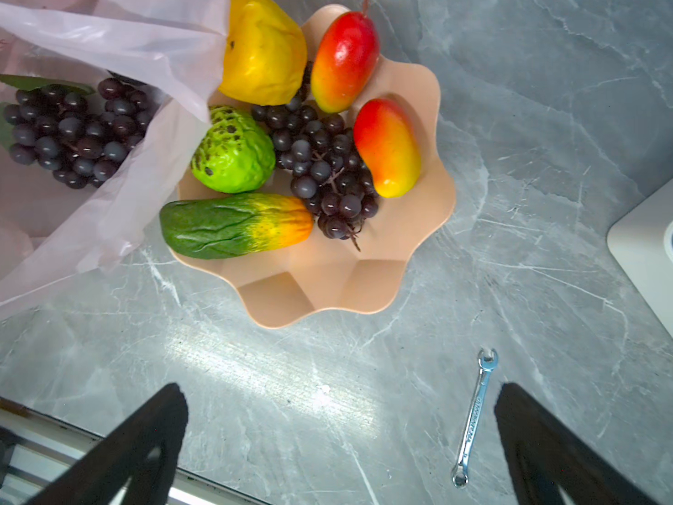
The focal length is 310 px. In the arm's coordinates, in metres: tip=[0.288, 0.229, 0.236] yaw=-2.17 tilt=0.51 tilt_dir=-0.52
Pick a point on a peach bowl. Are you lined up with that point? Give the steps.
Peach bowl: pixel (344, 291)
Where the gripper would land: (350, 296)
Offset right in the picture ≈ -0.005 m
Offset up in the picture ≈ 0.002 m
Picture right, in the arm's axes = (cos(yaw), sin(yaw)) = (cos(-2.17), sin(-2.17)) = (-0.564, -0.826)
Picture up, in the arm's axes = (-sin(yaw), cos(yaw)) = (0.826, -0.564)
Move = offset right × picture right + offset up × picture up = -0.005 × (-0.564, -0.826) + 0.002 × (0.826, -0.564) = (0.004, 0.003) m
New position = tip + move = (0.288, 0.229) + (0.004, 0.003) = (0.292, 0.232) m
Length of the move = √(0.004² + 0.003²) = 0.005 m
Lined up (within 0.02 m)? 0.005 < 0.02, so yes
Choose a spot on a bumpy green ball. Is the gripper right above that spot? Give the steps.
Bumpy green ball: pixel (232, 150)
Where the gripper would land: (350, 296)
Offset right in the picture ≈ -0.089 m
Offset up in the picture ≈ 0.110 m
Picture right, in the arm's axes = (cos(yaw), sin(yaw)) = (cos(-2.17), sin(-2.17)) = (-0.564, -0.826)
Picture up, in the arm's axes = (-sin(yaw), cos(yaw)) = (0.826, -0.564)
Move = offset right × picture right + offset up × picture up = -0.089 × (-0.564, -0.826) + 0.110 × (0.826, -0.564) = (0.141, 0.011) m
New position = tip + move = (0.288, 0.229) + (0.141, 0.011) = (0.429, 0.240) m
Length of the move = √(0.141² + 0.011²) = 0.141 m
Lined up (within 0.02 m)? 0.141 ≥ 0.02, so no
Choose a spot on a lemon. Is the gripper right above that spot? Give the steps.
Lemon: pixel (260, 49)
Where the gripper would land: (350, 296)
Offset right in the picture ≈ -0.058 m
Offset up in the picture ≈ 0.164 m
Picture right, in the arm's axes = (cos(yaw), sin(yaw)) = (cos(-2.17), sin(-2.17)) = (-0.564, -0.826)
Picture up, in the arm's axes = (-sin(yaw), cos(yaw)) = (0.826, -0.564)
Move = offset right × picture right + offset up × picture up = -0.058 × (-0.564, -0.826) + 0.164 × (0.826, -0.564) = (0.168, -0.045) m
New position = tip + move = (0.288, 0.229) + (0.168, -0.045) = (0.456, 0.184) m
Length of the move = √(0.168² + (-0.045)²) = 0.174 m
Lined up (within 0.02 m)? 0.174 ≥ 0.02, so no
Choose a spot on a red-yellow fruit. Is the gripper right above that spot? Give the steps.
Red-yellow fruit: pixel (344, 60)
Where the gripper would land: (350, 296)
Offset right in the picture ≈ -0.003 m
Offset up in the picture ≈ 0.173 m
Picture right, in the arm's axes = (cos(yaw), sin(yaw)) = (cos(-2.17), sin(-2.17)) = (-0.564, -0.826)
Picture up, in the arm's axes = (-sin(yaw), cos(yaw)) = (0.826, -0.564)
Move = offset right × picture right + offset up × picture up = -0.003 × (-0.564, -0.826) + 0.173 × (0.826, -0.564) = (0.145, -0.095) m
New position = tip + move = (0.288, 0.229) + (0.145, -0.095) = (0.433, 0.134) m
Length of the move = √(0.145² + (-0.095)²) = 0.173 m
Lined up (within 0.02 m)? 0.173 ≥ 0.02, so no
